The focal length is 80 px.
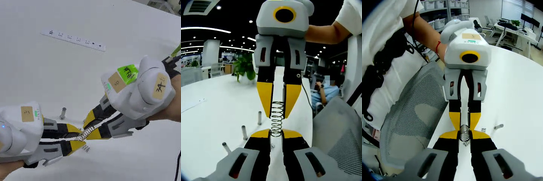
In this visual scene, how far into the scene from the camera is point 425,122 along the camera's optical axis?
0.30m

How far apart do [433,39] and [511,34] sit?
2.96 meters

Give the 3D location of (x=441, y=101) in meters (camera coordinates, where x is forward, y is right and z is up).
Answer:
(0.344, -0.051, -0.048)

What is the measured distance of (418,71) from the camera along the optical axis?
26.0 cm

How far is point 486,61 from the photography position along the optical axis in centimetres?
11.0

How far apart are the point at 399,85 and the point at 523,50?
305.5cm

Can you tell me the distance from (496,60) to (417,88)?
0.47 meters

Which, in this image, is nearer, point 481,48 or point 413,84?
point 481,48

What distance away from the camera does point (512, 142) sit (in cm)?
18.0

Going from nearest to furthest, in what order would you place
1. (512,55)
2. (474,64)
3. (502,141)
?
1. (474,64)
2. (502,141)
3. (512,55)

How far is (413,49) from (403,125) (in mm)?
267

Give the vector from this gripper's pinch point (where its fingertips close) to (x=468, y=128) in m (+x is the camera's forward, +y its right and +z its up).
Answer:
(0.014, 0.005, -0.004)

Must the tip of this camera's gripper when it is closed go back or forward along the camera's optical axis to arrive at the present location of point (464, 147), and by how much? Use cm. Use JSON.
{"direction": "forward", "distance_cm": 9.9}

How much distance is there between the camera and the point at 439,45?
0.623ft

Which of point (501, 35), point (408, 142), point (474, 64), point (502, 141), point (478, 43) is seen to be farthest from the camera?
point (501, 35)

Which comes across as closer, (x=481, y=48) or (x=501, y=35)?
(x=481, y=48)

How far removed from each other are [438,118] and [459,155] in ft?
0.61

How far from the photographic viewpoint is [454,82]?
14.8 centimetres

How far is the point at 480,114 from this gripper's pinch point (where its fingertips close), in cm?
3.9

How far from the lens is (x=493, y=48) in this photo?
1.672 ft

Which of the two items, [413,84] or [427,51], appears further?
[427,51]

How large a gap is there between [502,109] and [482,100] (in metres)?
0.19

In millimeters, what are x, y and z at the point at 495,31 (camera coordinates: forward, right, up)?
(1350, 988, 1505)

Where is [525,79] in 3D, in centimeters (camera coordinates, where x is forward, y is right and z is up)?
(30.8, 41.1, 6.9)

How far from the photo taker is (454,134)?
8.9cm

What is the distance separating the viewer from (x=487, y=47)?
3.41 inches

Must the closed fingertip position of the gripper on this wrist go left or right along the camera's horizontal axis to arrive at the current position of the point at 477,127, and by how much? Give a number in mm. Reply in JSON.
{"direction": "right", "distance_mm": 61}
